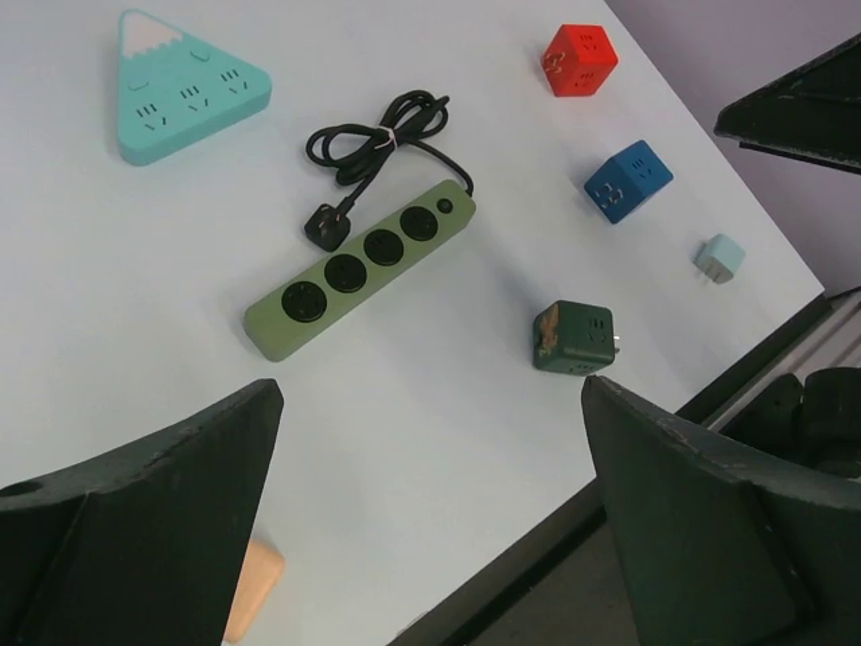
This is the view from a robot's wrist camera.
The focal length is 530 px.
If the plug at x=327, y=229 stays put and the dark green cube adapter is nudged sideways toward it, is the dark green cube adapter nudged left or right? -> left
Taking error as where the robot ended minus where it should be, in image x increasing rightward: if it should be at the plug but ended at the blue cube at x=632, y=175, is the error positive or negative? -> positive
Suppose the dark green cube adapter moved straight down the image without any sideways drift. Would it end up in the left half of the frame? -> no
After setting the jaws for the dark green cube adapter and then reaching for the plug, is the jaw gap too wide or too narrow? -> too wide
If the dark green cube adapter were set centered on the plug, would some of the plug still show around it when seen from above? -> no
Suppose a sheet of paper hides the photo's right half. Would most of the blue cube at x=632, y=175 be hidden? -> yes
